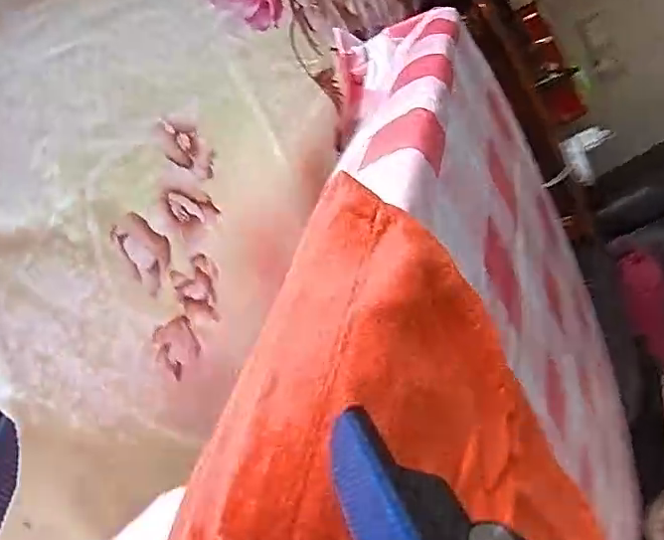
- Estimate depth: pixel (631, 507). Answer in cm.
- about 78.3 cm
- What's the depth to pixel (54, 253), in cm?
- about 25.1 cm
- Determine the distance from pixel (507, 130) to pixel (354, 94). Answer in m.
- about 0.155 m
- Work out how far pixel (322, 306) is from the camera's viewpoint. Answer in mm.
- about 205 mm
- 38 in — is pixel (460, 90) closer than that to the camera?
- yes
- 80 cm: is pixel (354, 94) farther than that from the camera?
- no
